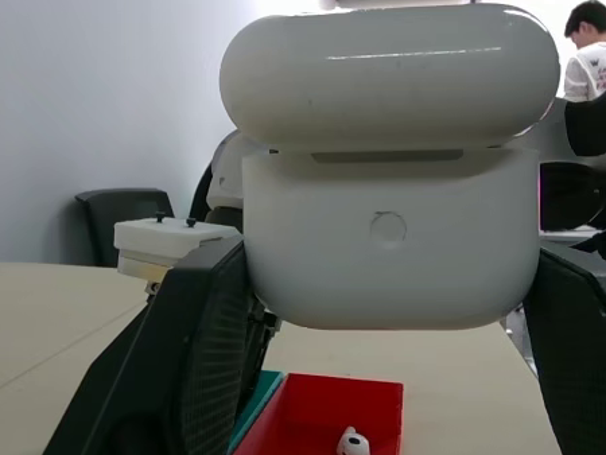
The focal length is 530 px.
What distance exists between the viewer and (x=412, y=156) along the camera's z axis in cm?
8.5

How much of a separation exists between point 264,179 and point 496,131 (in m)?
0.037

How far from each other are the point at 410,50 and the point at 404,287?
0.119ft

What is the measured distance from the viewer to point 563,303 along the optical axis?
7.8 centimetres

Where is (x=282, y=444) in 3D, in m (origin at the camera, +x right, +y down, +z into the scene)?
(-0.013, 0.137, 0.337)

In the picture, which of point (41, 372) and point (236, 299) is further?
point (41, 372)

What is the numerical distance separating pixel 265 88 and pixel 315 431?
313 millimetres

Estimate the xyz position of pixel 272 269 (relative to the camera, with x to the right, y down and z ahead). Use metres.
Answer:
(-0.005, 0.007, 0.090)

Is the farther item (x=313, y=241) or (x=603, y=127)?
(x=603, y=127)

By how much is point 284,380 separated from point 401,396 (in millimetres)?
77

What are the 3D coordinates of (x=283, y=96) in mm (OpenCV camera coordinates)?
(-3, -19, 76)

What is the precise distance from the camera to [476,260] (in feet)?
0.270

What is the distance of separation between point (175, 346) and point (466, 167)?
5.0cm

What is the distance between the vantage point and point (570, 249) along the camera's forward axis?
0.087 metres

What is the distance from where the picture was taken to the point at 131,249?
0.761 feet

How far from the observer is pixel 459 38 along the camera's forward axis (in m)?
0.071

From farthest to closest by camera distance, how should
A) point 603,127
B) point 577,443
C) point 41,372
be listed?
point 41,372, point 603,127, point 577,443

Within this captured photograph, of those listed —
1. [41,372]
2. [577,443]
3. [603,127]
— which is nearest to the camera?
[577,443]

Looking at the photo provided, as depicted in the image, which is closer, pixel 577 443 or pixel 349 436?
pixel 577 443

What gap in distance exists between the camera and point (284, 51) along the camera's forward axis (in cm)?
7.6

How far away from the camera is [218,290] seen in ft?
0.260

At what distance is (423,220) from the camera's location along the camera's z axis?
8.4 centimetres
